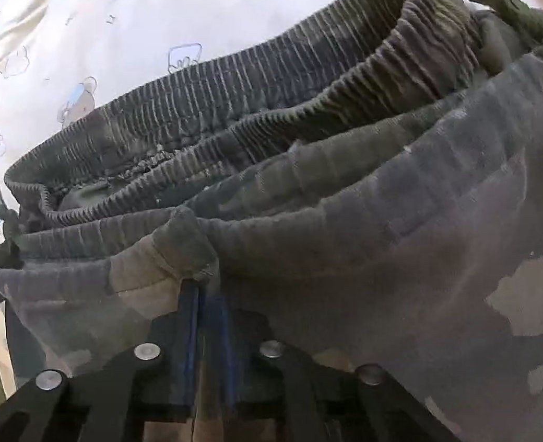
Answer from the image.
Tell me how far into the scene the surface at x=163, y=98 sits, measured from the camera.
1. 72 millimetres
2. 104 millimetres
3. 149 millimetres
4. 50 millimetres
3. 149 millimetres
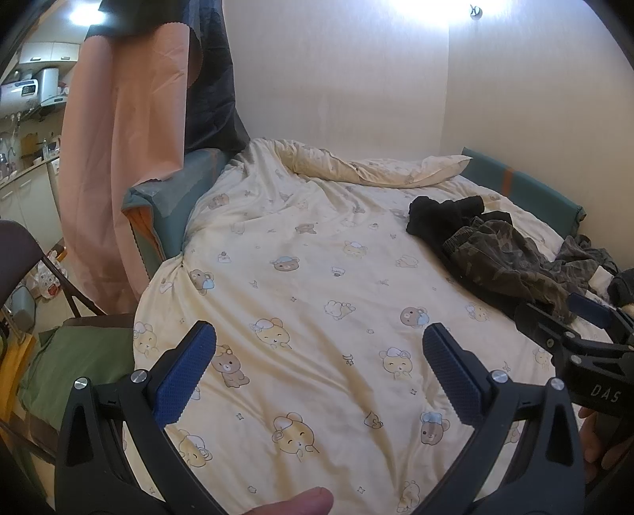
Tell me how far into the scene the surface at x=219, y=372 sits, measured from the camera.
1. 134 millimetres
2. 270 millimetres
2. 270 millimetres
